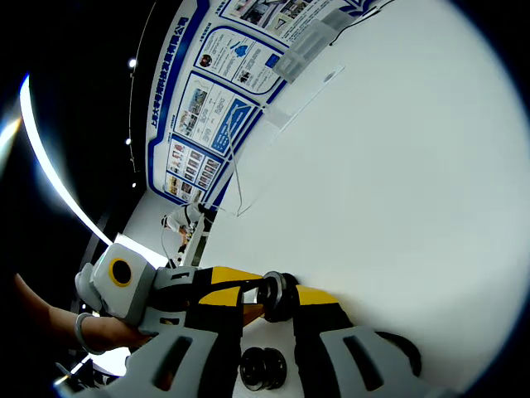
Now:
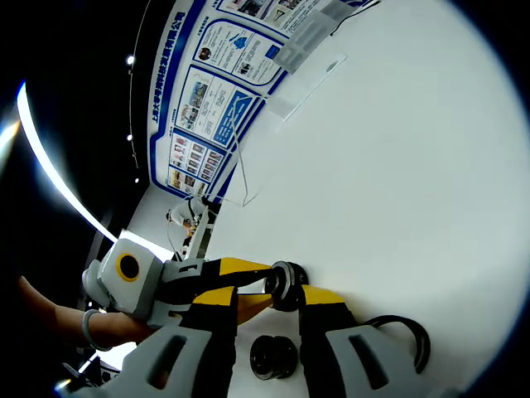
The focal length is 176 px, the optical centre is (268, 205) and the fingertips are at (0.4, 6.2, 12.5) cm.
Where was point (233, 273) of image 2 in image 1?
[224, 282]
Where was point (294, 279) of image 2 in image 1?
[286, 289]
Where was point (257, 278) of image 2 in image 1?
[250, 287]
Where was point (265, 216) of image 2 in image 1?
[258, 227]
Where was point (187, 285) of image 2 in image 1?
[180, 292]
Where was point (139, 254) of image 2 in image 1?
[132, 259]
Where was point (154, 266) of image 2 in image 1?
[146, 272]
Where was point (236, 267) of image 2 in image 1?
[228, 276]
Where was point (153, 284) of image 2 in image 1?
[145, 291]
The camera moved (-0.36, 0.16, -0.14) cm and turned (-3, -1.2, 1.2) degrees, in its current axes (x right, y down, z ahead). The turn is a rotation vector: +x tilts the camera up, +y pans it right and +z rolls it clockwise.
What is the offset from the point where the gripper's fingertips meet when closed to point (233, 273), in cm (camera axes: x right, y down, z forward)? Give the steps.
In image 1: (224, 282)
Lens distortion: small
With the camera's turn undone = (224, 282) rotated by (3, 1.2, -1.2) degrees = (230, 272)
Shift in x = 230 - 233 = -3 px, too small to triangulate
Estimated depth ≈ 14.3 cm
Right of the camera ≈ -3.1 cm
Down from the camera ≈ 5.9 cm
Offset = (right, down, depth) - fingertips = (-3.1, 5.9, 14.3) - (0.4, 6.2, 12.5) = (-3.5, -0.3, 1.8) cm
If I closed now, would that point be between the fingertips? no
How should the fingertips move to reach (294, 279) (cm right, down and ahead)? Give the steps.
In image 1: (286, 289)
Lens distortion: small
With the camera's turn undone = (286, 289) rotated by (3, 1.2, -1.2) degrees = (291, 278)
Shift in x = 291 - 294 = -3 px, too small to triangulate
Estimated depth ≈ 12.3 cm
Right of the camera ≈ 2.0 cm
Down from the camera ≈ 5.6 cm
Offset = (right, down, depth) - fingertips = (2.0, 5.6, 12.3) - (0.4, 6.2, 12.5) = (1.6, -0.6, -0.2) cm
If I closed now, would that point be between the fingertips? yes
